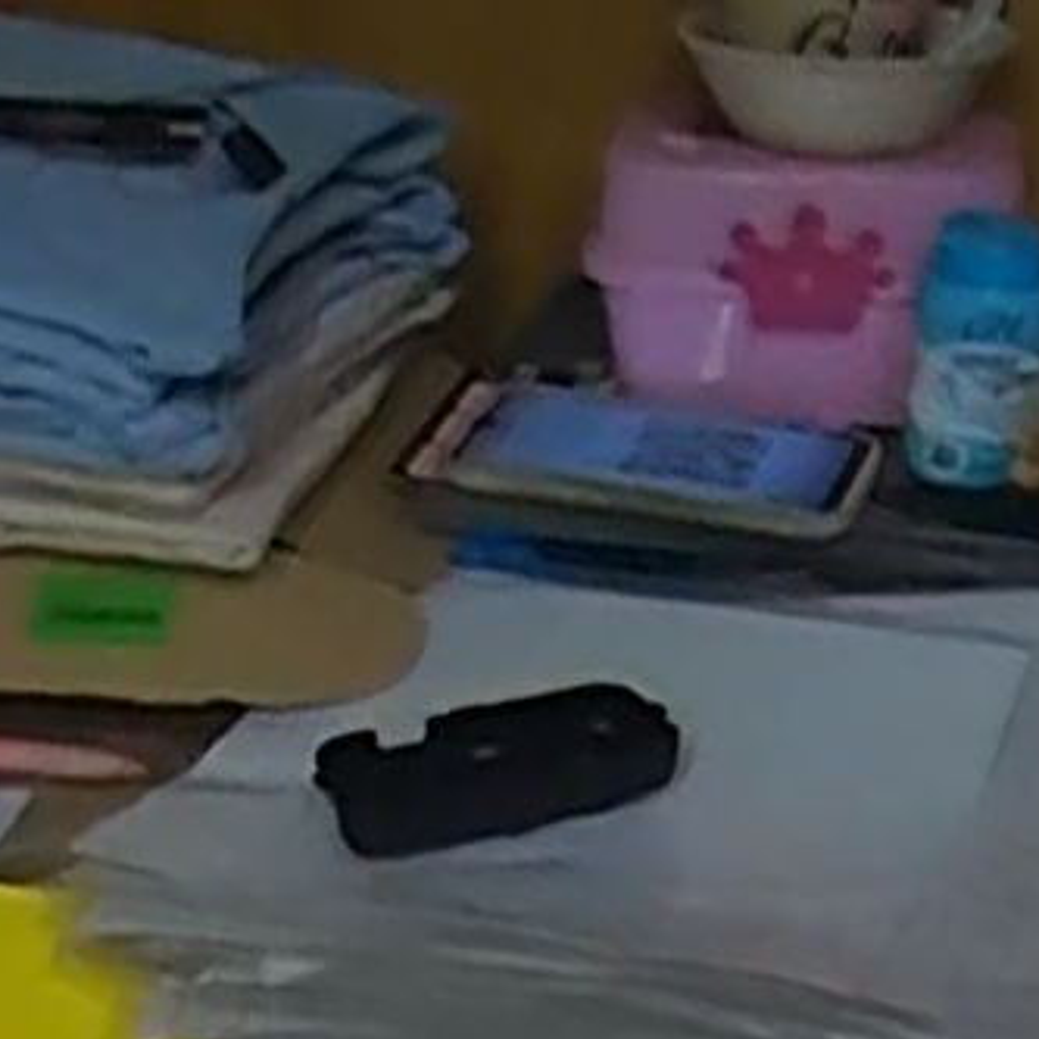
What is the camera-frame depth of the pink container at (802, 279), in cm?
86.0
